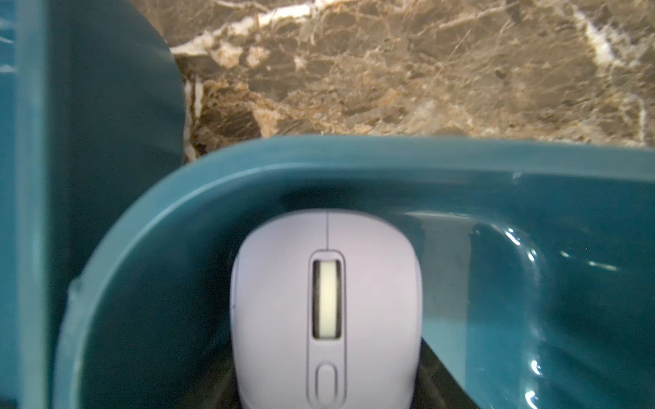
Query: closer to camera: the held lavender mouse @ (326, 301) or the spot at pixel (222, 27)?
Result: the held lavender mouse @ (326, 301)
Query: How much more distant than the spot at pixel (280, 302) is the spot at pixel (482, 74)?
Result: 4.5cm
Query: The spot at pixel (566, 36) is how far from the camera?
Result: 10.7cm
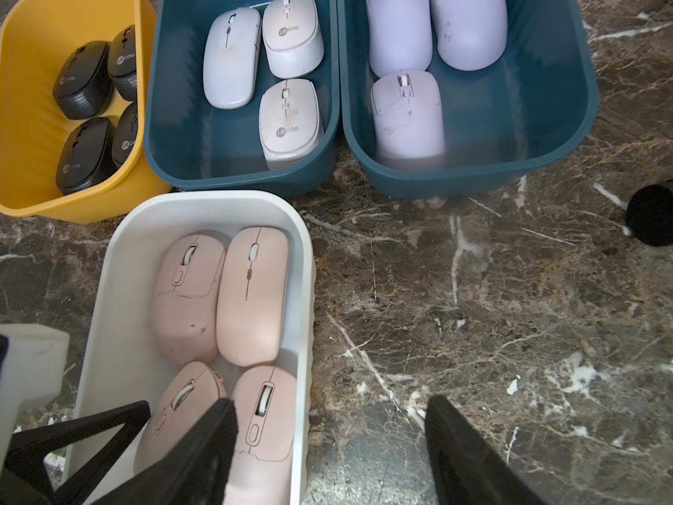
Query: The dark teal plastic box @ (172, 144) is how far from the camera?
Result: 25.3cm
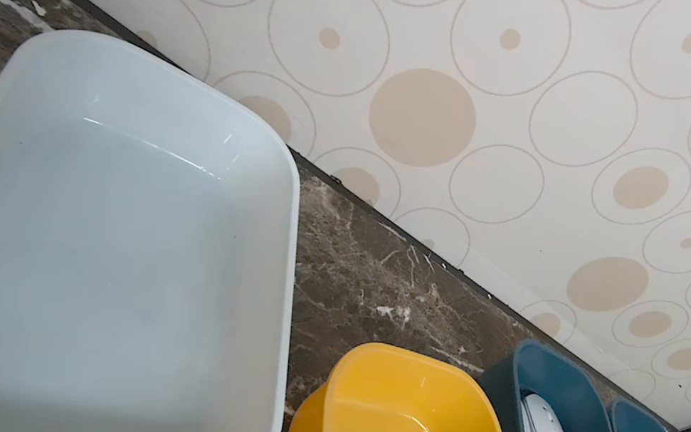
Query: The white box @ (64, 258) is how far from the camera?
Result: 31.4cm
